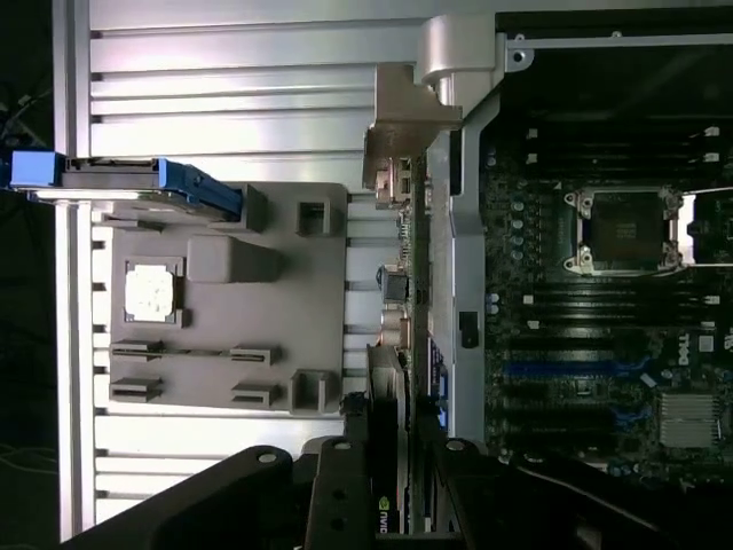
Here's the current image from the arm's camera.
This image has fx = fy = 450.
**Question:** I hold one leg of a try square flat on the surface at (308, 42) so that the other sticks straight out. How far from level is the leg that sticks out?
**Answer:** 90 deg

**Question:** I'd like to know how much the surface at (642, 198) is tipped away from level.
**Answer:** 1 deg

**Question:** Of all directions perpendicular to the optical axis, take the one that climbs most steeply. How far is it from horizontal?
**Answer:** 5 deg

